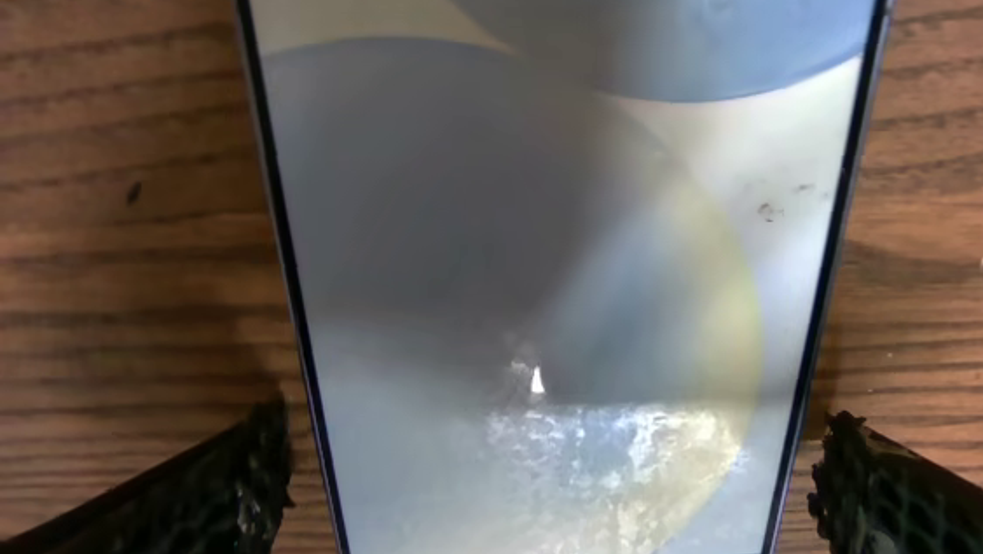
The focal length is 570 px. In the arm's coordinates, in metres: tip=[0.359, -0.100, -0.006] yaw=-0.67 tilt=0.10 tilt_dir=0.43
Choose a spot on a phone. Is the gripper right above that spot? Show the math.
Phone: pixel (561, 103)
Where the gripper would land: (554, 448)
Gap right in the picture ≈ 0.000 m
Gap up in the picture ≈ 0.058 m
Picture right, in the arm's axes = (cos(yaw), sin(yaw)) = (cos(-0.67), sin(-0.67)) = (0.784, -0.621)
Picture up, in the arm's axes = (-sin(yaw), cos(yaw)) = (0.621, 0.784)
Move = gap right × picture right + gap up × picture up = 0.000 × (0.784, -0.621) + 0.058 × (0.621, 0.784) = (0.036, 0.045) m
New position = tip + move = (0.359, -0.100) + (0.036, 0.045) = (0.395, -0.055) m
Length of the move = √(0.036² + 0.045²) = 0.058 m
Lined up (within 0.02 m)? 0.058 ≥ 0.02, so no
